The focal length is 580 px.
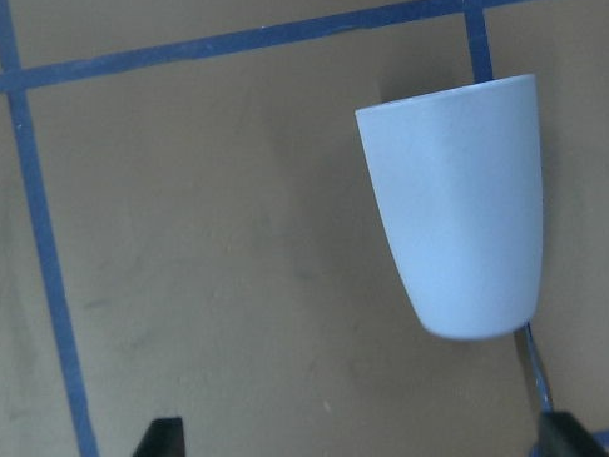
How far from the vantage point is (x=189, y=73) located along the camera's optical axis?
294 mm

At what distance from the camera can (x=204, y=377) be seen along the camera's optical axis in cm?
31.1

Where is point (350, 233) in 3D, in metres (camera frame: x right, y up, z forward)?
(0.024, -0.003, 0.302)

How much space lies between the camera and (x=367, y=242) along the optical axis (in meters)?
0.303

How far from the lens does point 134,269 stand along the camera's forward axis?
0.305 metres

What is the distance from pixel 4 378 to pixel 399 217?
22.4 cm

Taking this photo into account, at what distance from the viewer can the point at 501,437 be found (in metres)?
0.313

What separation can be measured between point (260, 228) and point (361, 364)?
90 mm

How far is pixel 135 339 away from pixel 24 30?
167 millimetres

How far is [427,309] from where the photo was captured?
10.35 inches

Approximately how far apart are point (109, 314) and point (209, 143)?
0.104 meters

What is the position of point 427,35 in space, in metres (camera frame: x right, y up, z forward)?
(0.062, 0.097, 0.291)

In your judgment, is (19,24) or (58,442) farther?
(58,442)

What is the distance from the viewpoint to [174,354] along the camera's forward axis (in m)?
0.310

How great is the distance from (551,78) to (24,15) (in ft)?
0.879

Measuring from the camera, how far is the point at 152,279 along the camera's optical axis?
1.002 ft

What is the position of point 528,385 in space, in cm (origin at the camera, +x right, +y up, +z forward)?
(11.9, -8.3, 31.0)

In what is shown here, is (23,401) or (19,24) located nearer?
(19,24)

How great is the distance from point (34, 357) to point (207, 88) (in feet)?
0.550

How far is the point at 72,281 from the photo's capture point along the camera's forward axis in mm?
306
